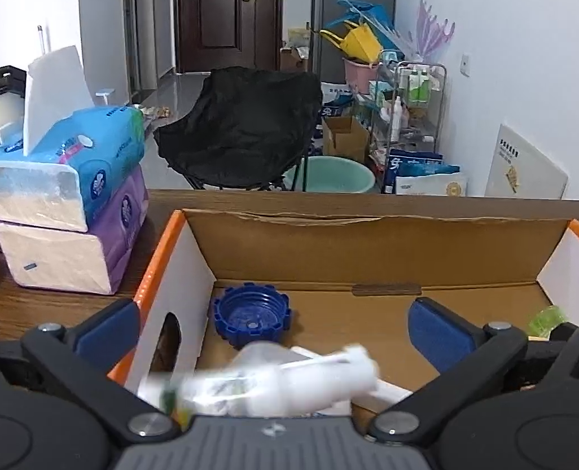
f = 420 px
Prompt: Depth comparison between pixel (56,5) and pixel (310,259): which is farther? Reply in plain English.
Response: Probably pixel (56,5).

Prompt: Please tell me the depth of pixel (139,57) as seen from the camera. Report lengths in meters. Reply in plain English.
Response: Close to 3.33 m.

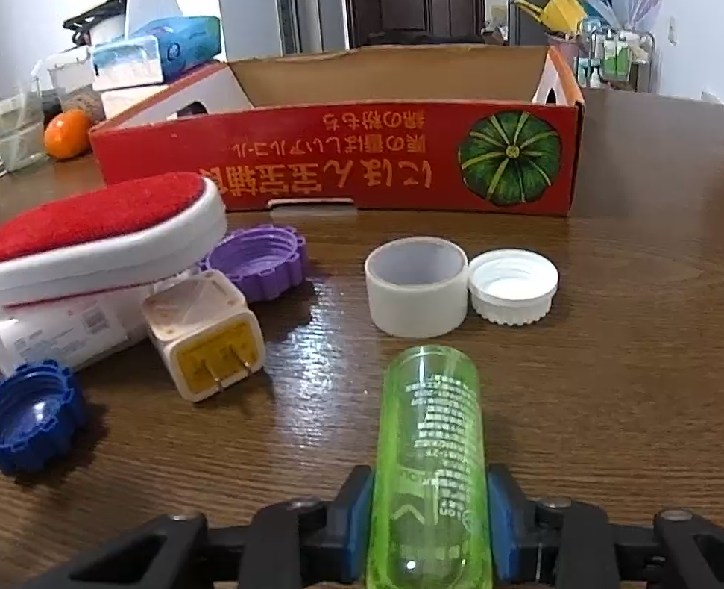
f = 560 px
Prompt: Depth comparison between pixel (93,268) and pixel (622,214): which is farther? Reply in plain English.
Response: Probably pixel (622,214).

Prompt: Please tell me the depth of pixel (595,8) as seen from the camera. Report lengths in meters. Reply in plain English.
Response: Close to 1.95 m.

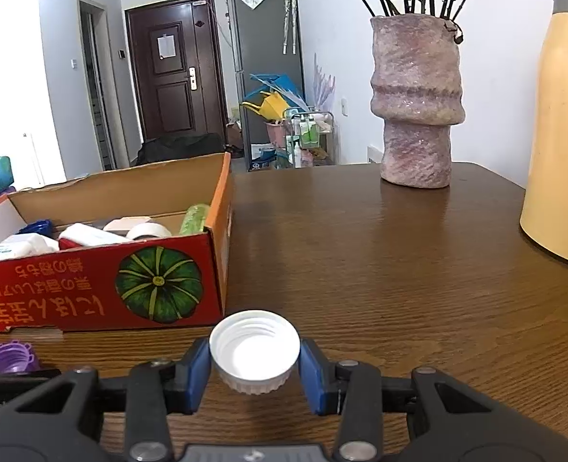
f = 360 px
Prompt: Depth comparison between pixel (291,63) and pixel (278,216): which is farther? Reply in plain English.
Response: Probably pixel (291,63).

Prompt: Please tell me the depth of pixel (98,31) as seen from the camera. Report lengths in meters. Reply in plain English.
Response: Close to 3.22 m.

